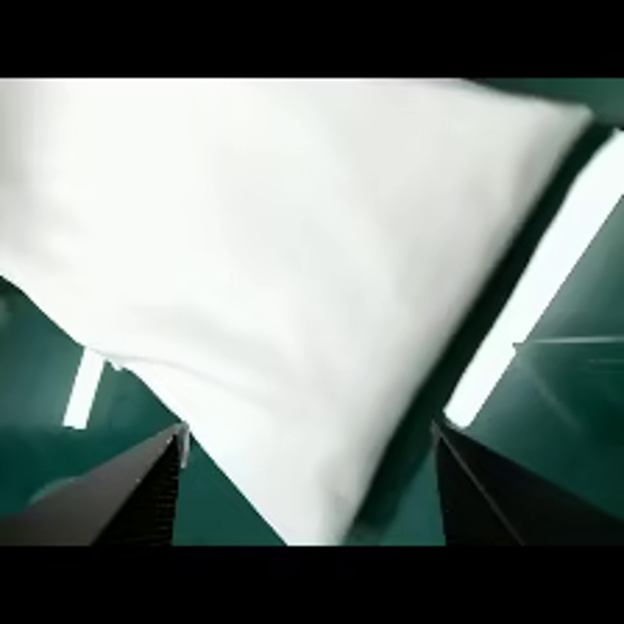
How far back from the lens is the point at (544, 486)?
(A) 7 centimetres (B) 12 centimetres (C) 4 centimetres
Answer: B
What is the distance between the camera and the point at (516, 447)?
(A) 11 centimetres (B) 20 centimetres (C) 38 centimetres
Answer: B
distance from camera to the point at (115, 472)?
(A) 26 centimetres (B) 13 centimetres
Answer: B
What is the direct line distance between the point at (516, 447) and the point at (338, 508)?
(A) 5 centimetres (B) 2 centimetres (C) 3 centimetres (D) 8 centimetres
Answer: D
